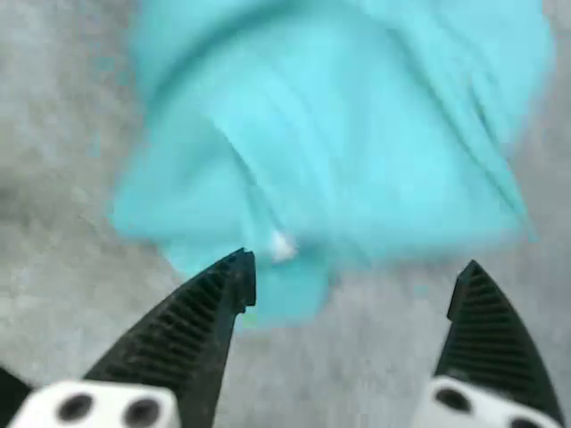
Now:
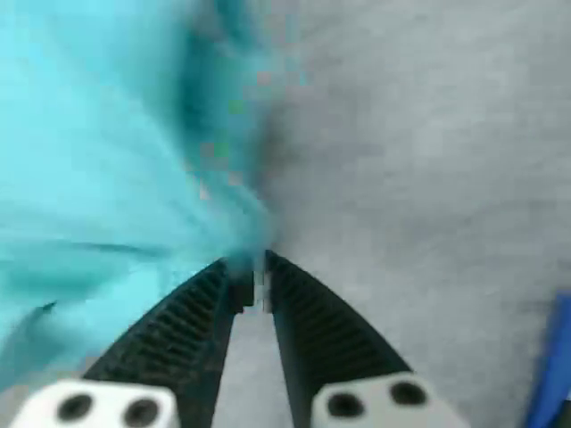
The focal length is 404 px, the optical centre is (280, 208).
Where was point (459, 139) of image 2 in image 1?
out of view
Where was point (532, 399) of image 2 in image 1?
out of view
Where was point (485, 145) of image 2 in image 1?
out of view
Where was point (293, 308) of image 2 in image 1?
on the gripper
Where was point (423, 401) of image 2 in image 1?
on the gripper
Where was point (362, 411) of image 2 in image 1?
on the gripper
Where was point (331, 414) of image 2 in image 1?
on the gripper
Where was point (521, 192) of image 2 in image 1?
out of view
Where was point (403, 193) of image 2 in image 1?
out of view
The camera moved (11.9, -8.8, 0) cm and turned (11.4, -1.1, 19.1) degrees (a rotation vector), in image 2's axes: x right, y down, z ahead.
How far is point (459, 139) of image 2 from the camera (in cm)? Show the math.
In image 1: out of view, so can't triangulate
Depth ≈ 18.2 cm
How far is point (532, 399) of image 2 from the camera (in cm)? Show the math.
In image 1: out of view, so can't triangulate
Depth ≈ 20.2 cm
